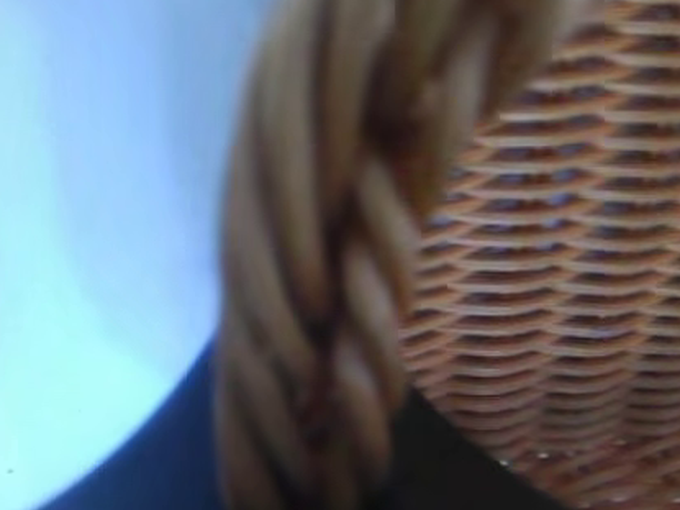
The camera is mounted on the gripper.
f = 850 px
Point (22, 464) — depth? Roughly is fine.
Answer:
That's 19 cm.
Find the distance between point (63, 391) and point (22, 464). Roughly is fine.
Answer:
Just about 2 cm.
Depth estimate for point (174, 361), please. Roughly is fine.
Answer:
That's 18 cm.
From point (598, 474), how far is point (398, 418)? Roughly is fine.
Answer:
The distance is about 12 cm.
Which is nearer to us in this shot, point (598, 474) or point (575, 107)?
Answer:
Point (575, 107) is closer.
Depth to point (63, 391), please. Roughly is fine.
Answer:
Roughly 18 cm.
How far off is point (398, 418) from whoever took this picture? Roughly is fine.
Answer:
It's about 9 cm away.
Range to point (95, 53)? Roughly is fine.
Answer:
15 cm or so.
